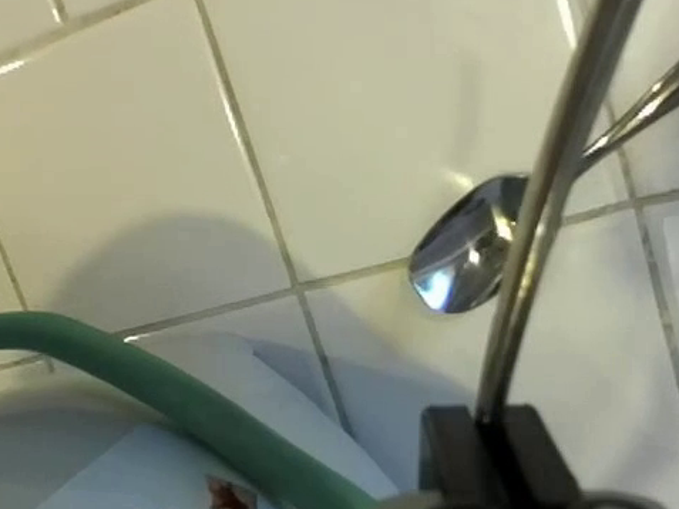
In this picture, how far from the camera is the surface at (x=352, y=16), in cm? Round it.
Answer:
33
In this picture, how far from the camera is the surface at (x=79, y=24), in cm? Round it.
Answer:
36
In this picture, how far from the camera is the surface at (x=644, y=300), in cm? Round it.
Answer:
32
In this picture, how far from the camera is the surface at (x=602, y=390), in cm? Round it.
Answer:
33
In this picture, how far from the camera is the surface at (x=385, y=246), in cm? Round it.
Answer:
34
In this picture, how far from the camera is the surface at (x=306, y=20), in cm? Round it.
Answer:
33
